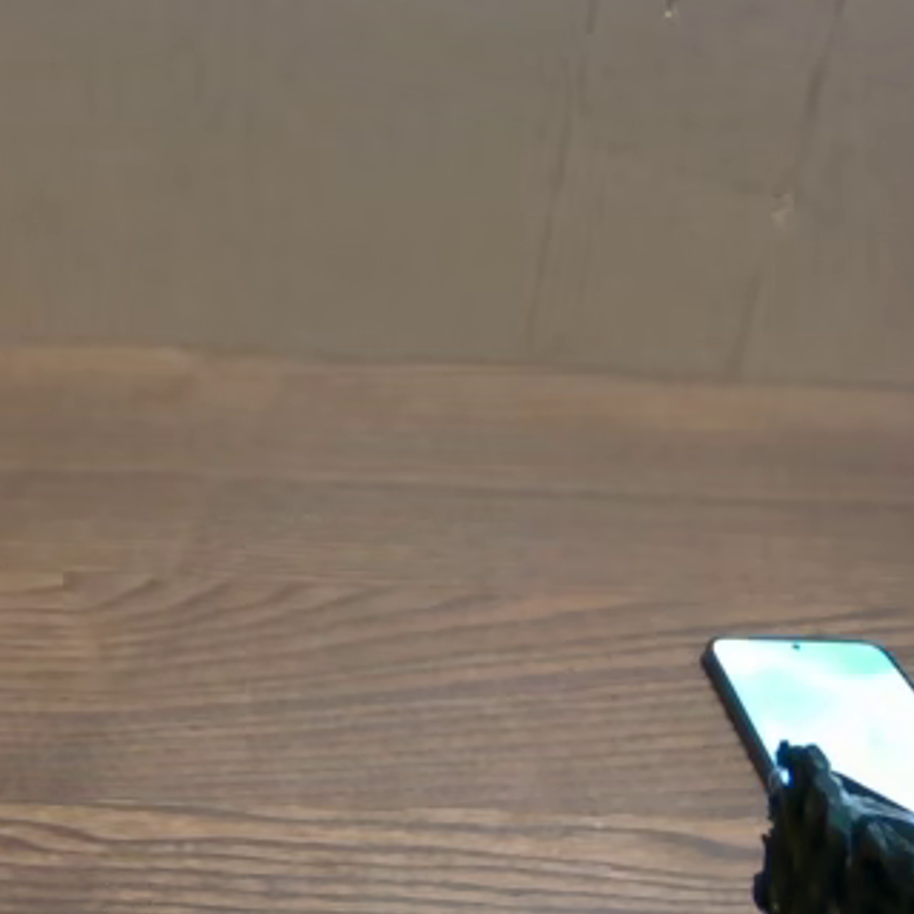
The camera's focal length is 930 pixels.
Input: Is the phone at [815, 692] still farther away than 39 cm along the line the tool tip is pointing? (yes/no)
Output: no
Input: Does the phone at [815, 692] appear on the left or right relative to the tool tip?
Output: My answer: right.
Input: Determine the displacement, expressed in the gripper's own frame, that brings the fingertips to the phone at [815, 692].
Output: You'd move 18.3 cm right, 15.7 cm down and 21.2 cm forward.
